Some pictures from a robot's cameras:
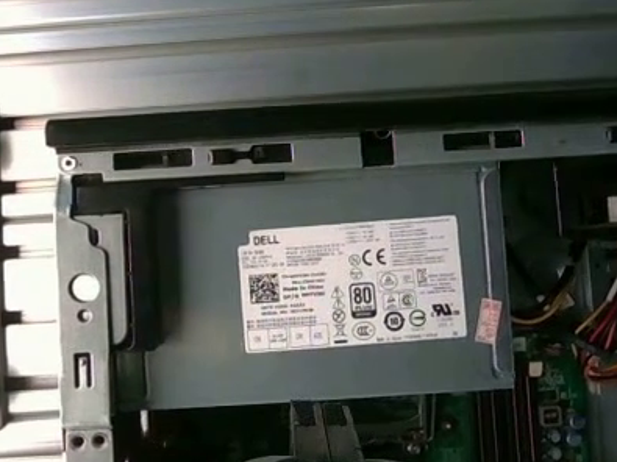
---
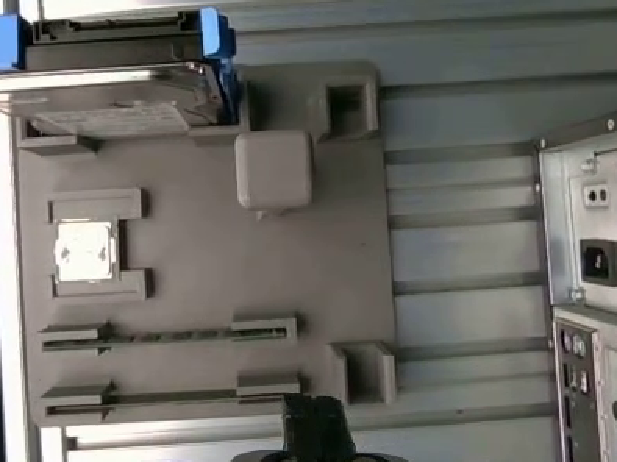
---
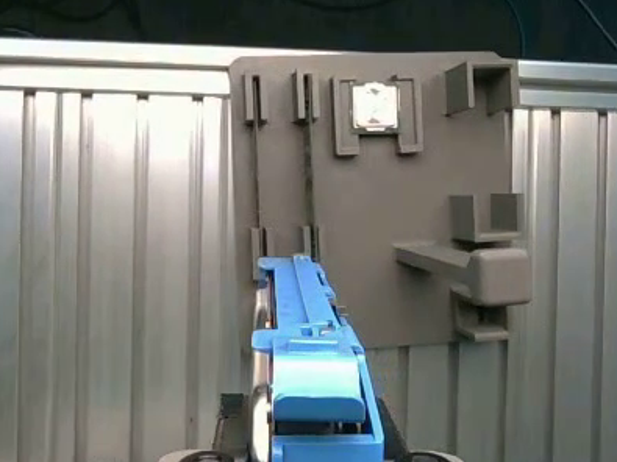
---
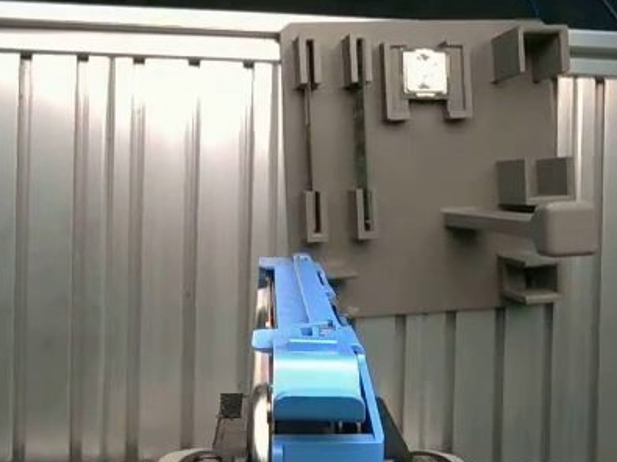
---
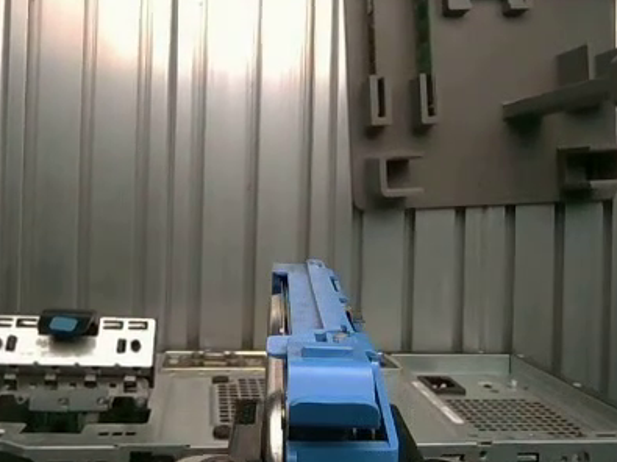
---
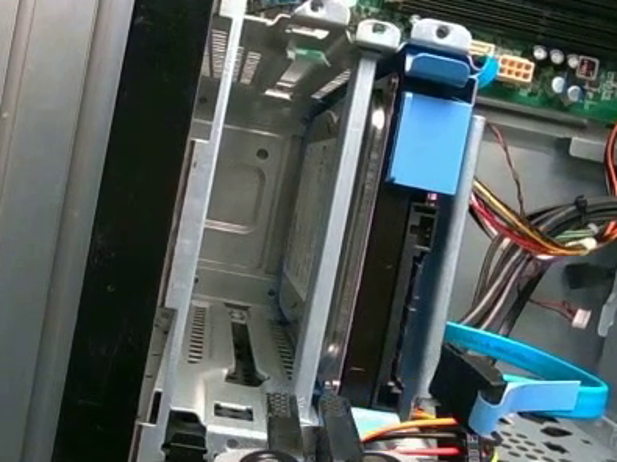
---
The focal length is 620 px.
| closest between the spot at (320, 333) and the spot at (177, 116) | The spot at (177, 116) |
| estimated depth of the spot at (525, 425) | 11.6 inches |
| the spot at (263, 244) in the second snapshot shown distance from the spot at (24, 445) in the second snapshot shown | 7.4 inches |
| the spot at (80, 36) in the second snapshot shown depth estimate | 8.4 inches |
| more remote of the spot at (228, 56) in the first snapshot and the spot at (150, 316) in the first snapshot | The spot at (228, 56) in the first snapshot |
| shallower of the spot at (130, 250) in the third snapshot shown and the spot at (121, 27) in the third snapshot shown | The spot at (130, 250) in the third snapshot shown |
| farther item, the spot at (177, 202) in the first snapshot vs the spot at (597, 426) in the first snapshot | The spot at (597, 426) in the first snapshot |
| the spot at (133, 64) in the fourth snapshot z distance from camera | 17.0 inches |
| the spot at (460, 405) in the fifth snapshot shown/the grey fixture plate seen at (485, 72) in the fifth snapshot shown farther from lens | The grey fixture plate seen at (485, 72) in the fifth snapshot shown |
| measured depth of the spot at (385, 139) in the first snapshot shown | 8.3 inches |
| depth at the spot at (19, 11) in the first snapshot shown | 14.3 inches |
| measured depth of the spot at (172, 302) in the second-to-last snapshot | 17.5 inches |
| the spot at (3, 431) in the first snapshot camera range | 14.5 inches |
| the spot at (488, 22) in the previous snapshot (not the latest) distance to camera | 18.2 inches |
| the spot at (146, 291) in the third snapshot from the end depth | 17.4 inches |
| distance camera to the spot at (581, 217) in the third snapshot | 19.5 inches |
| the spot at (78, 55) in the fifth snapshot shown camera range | 16.7 inches |
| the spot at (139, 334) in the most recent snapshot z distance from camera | 6.1 inches |
